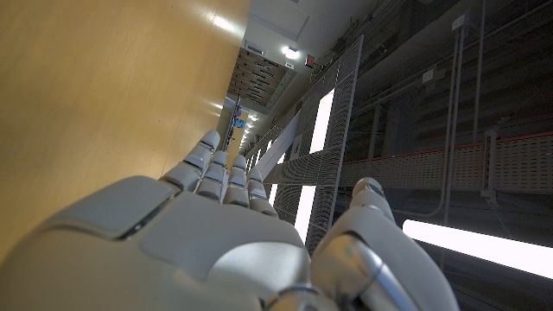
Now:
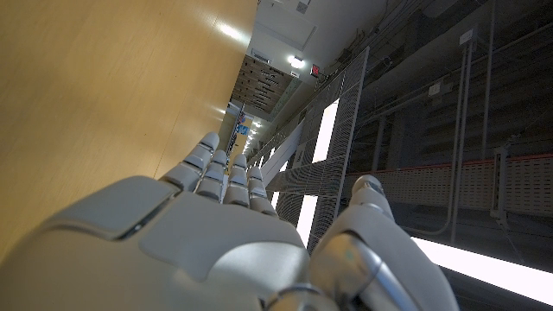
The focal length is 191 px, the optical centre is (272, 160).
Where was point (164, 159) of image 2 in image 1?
[173, 147]
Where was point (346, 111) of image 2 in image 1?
[341, 101]
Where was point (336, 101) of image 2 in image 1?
[332, 91]
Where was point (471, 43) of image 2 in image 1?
[463, 28]
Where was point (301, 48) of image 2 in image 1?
[296, 39]
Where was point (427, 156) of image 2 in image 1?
[421, 143]
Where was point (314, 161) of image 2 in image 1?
[311, 151]
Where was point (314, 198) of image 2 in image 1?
[313, 188]
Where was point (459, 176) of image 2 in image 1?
[451, 160]
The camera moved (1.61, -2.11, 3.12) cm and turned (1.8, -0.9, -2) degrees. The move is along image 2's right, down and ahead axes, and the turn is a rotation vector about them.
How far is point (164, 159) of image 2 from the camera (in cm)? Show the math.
In image 1: (173, 147)
Lens distortion: small
With the camera's turn undone = (173, 147) rotated by (-1.8, 0.9, 2) degrees = (177, 150)
Parallax in x = 177 - 164 = 13 px
Pixels from centre = 177 - 272 = -95 px
Depth = (focal length * move right - pixels from centre * move ahead) / parallax = (191 * 1.61 - (-95) * 3.12) / 13 = (307.51 - (-296.4)) / 13 = 603.91 / 13 = 46.5 cm
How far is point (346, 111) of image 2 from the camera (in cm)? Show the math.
In image 1: (341, 101)
Lens distortion: small
With the camera's turn undone = (341, 101) rotated by (-1.8, 0.9, 2) degrees = (346, 110)
Parallax in y = 110 - 111 = -1 px, too small to triangulate
Depth by eye: about 341.1 cm
